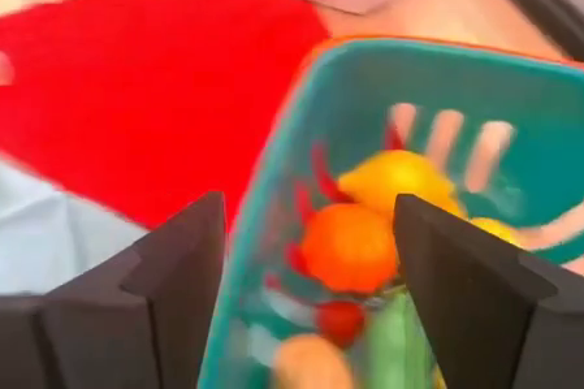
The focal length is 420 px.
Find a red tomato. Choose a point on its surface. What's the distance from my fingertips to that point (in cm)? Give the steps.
Where the fingertips would meet: pixel (311, 224), depth ≈ 10.9 cm
Red tomato: pixel (341, 316), depth ≈ 23.1 cm
Forward = object depth - fingertip depth = 23.1 - 10.9 = 12.2 cm
Right of the fingertips ≈ 2.9 cm
Down from the fingertips ≈ 7.1 cm
Total distance = √(forward² + right² + down²) = √(12.2² + 2.9² + 7.1²) = 14.4 cm
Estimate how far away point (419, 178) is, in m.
0.238
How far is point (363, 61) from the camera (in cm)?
23.2
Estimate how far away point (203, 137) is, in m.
0.312
